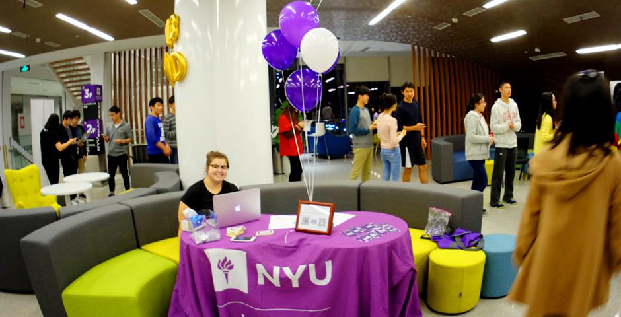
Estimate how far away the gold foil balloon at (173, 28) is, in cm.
429.7
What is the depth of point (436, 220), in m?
3.14
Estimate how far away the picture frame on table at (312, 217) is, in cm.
251.2
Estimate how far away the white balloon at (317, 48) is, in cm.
297.7
